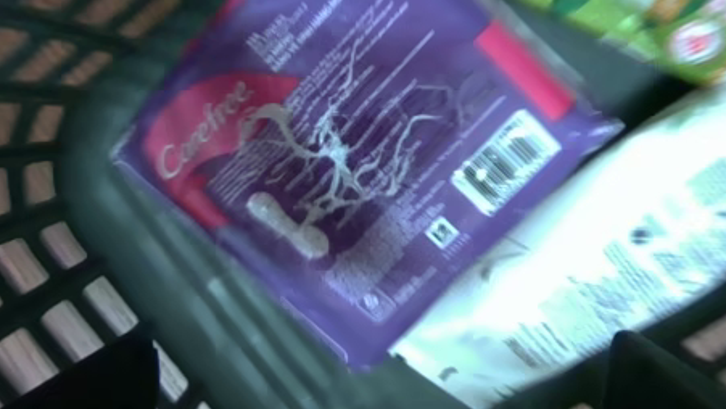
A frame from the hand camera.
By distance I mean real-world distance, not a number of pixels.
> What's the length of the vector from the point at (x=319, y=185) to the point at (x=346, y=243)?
~0.9 in
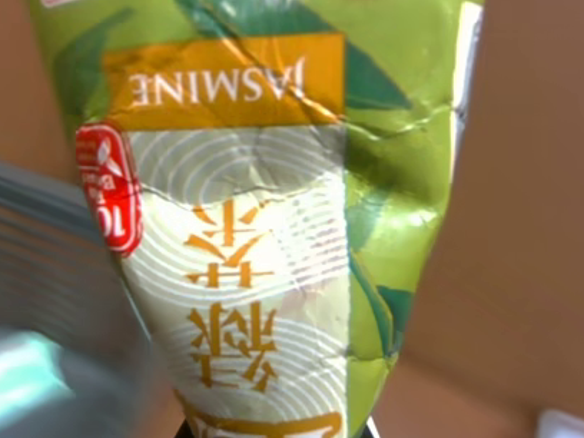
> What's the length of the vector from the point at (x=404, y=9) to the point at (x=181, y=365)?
~2.1 in
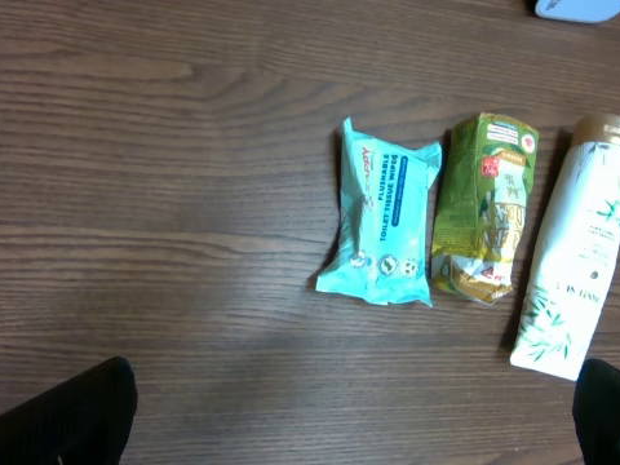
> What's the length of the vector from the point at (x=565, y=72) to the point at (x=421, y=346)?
~11.1 in
